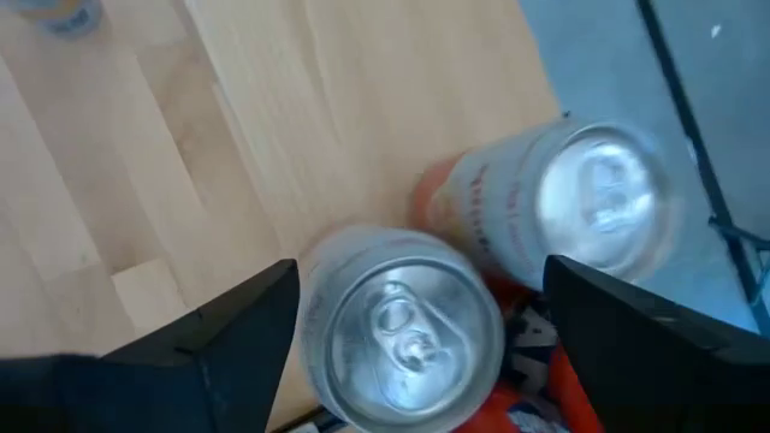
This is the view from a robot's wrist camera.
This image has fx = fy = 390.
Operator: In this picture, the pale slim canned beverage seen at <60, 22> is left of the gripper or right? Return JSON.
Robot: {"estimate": "left"}
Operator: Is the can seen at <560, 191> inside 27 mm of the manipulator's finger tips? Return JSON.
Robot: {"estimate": false}
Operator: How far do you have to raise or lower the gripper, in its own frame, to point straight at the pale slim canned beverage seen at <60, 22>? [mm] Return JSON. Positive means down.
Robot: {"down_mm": -91}
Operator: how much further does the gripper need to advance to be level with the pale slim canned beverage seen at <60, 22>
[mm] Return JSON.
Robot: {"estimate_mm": 244}
